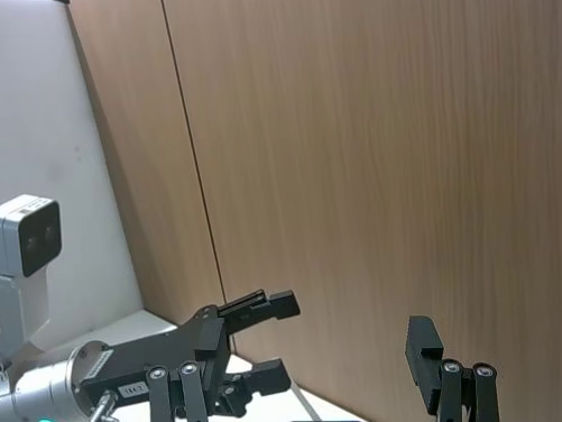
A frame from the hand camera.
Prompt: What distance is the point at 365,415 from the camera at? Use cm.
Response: 55.3cm

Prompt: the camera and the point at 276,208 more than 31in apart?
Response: No

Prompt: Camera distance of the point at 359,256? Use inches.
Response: 19.2in

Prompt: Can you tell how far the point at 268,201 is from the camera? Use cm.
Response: 57.8cm

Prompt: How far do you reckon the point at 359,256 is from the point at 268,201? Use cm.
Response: 15.1cm

